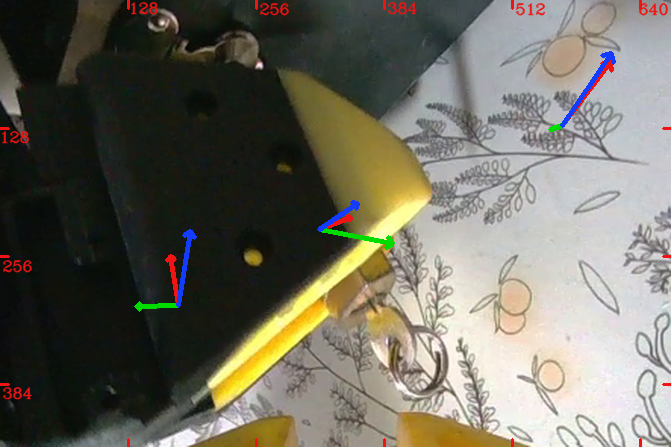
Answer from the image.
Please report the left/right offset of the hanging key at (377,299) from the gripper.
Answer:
Right by 0.8 cm.
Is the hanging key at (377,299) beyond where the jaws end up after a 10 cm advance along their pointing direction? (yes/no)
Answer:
No.
